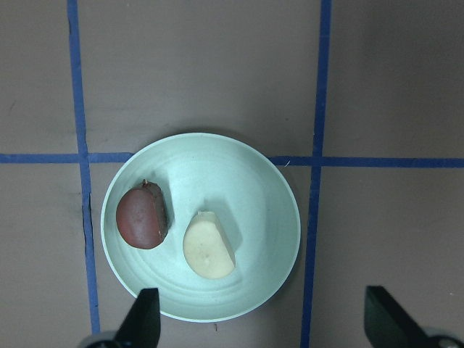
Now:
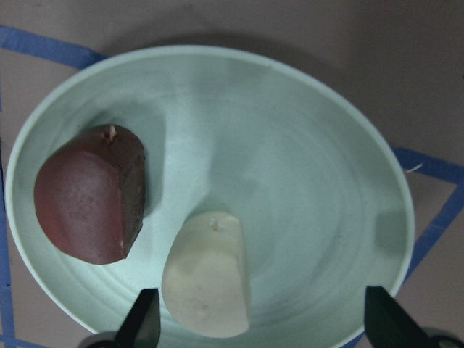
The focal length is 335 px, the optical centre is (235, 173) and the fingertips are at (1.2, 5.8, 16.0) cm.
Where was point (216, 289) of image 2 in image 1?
[210, 242]
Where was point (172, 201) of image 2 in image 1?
[180, 215]
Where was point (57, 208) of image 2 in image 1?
[128, 219]
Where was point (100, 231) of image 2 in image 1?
[148, 227]
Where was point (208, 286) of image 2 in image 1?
[205, 241]
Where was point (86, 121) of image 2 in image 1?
[132, 184]
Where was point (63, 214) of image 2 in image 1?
[131, 222]
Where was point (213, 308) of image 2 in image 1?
[211, 255]
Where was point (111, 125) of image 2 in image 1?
[144, 179]
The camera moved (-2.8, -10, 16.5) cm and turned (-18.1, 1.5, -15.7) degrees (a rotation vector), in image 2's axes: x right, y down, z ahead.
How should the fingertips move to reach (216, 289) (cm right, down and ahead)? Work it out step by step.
In image 1: (210, 242)
Lens distortion: small
Corrected for the turn = (210, 242) rotated by (18.1, -1.5, 15.7) degrees = (198, 126)
Shift in y = 126 − 289 = -163 px
Pixels from centre = 126 − 173 = -47 px
Depth = (focal length × move down − pixels from centre × move ahead) / shift = (335 × (-10) − (-47) × 16.5) / (-163) = (-3350 − (-775.5)) / (-163) = -2574.5 / (-163) = 15.8 cm
Right of the camera = (x − centre x) × depth / focal length = (216 − 235) × 15.8 / 335 = -0.9 cm
Down from the camera = (y − centre y) × depth / focal length = (289 − 173) × 15.8 / 335 = 5.5 cm
From the fingertips = (right, down, depth) − fingertips = (-0.9, 5.5, 15.8) − (1.2, 5.8, 16.0) = (-2.1, -0.3, -0.2) cm
Between the fingers? maybe
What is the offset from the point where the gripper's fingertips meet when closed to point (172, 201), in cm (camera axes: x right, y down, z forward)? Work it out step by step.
In image 1: (180, 215)
Lens distortion: small
Corrected for the turn = (180, 215) rotated by (18.1, -1.5, 15.7) degrees = (175, 91)
Shift in y = 91 − 201 = -110 px
Pixels from centre = 91 − 173 = -82 px
Depth = (focal length × move down − pixels from centre × move ahead) / shift = (335 × (-10) − (-82) × 16.5) / (-110) = (-3350 − (-1353)) / (-110) = -1997 / (-110) = 18.2 cm
Right of the camera = (x − centre x) × depth / focal length = (172 − 235) × 18.2 / 335 = -3.4 cm
Down from the camera = (y − centre y) × depth / focal length = (201 − 173) × 18.2 / 335 = 1.5 cm
From the fingertips = (right, down, depth) − fingertips = (-3.4, 1.5, 18.2) − (1.2, 5.8, 16.0) = (-4.6, -4.3, 2.2) cm
Between the fingers? no
